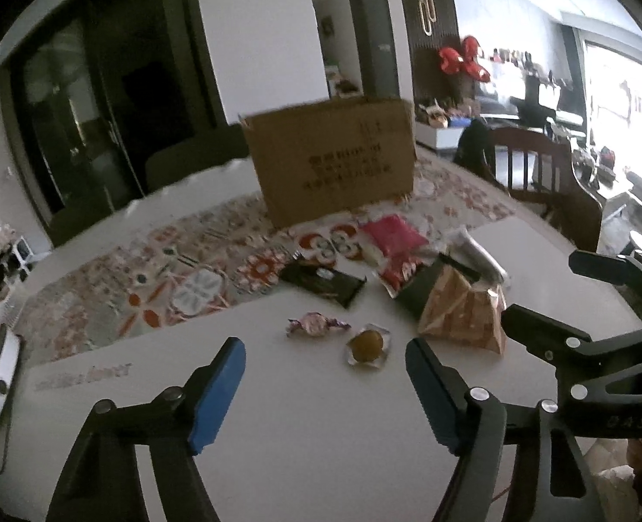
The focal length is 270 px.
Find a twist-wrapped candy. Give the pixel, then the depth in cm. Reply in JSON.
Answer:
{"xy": [317, 324], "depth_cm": 22.3}

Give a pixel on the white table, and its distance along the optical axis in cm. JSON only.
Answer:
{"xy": [306, 453], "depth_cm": 15.2}

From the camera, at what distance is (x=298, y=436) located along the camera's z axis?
16.4cm

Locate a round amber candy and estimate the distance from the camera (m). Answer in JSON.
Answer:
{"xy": [368, 346], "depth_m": 0.203}

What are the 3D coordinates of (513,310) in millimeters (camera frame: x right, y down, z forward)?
(91, 22, 101)

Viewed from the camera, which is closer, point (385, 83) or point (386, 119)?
point (386, 119)

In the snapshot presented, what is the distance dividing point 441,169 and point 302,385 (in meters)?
0.461

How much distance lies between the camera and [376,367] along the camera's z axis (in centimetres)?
19.8

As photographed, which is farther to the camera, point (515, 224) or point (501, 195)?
point (501, 195)

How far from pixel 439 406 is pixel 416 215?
1.043 ft

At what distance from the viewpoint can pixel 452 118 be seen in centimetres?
193.5

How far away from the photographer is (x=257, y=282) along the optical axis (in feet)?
0.976

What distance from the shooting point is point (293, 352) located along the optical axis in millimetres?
221

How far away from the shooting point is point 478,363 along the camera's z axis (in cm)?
18.1

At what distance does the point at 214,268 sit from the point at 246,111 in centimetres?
126.4

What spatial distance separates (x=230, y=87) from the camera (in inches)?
44.77

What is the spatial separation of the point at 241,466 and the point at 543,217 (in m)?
0.924

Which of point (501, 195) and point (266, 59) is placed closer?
point (501, 195)

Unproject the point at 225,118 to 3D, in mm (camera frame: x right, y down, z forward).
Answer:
(-519, -780, 1234)

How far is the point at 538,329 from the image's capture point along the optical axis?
3.32 inches
